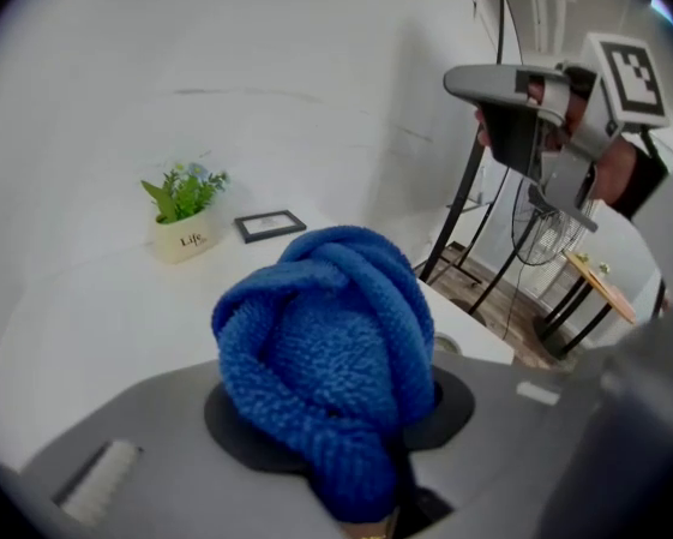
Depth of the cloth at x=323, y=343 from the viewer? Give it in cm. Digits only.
6.2
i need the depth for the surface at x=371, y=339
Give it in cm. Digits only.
6.3
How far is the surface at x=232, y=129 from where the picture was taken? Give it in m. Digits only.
0.280
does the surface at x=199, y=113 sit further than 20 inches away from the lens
nope
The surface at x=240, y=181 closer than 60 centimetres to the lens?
yep
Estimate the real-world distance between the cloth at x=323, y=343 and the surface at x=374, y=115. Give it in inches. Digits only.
26.2
